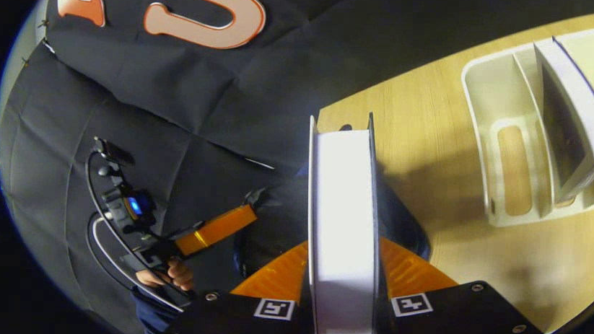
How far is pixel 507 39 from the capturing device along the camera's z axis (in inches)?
11.60

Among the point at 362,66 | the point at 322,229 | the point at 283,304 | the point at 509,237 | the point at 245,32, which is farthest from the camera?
the point at 362,66

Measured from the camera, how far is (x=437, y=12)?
0.292 metres

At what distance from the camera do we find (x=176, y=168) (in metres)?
0.863

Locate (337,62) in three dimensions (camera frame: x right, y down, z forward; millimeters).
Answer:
(94, -294, 522)

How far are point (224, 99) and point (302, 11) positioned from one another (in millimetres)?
420

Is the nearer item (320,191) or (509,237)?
(320,191)

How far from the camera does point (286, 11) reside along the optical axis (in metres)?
0.356

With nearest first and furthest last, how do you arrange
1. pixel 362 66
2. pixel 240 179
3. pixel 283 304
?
pixel 283 304, pixel 362 66, pixel 240 179

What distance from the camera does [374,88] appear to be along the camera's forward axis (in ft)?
2.043

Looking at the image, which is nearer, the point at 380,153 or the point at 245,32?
the point at 245,32

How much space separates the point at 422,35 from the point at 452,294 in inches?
21.01

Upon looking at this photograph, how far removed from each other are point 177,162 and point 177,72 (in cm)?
40.8

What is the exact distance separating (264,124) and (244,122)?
72 mm

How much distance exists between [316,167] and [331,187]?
1.3cm

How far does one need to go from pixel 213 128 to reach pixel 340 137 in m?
0.749

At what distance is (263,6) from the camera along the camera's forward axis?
34.3 centimetres

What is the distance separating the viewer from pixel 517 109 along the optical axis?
0.264 metres

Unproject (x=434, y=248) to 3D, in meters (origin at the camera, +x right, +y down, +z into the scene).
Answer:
(0.268, 0.201, 0.393)

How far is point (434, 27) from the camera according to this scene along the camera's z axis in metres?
0.341

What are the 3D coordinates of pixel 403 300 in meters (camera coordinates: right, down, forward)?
(0.036, 0.059, 0.068)

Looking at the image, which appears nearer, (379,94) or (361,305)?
(361,305)

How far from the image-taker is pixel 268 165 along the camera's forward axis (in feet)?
3.169
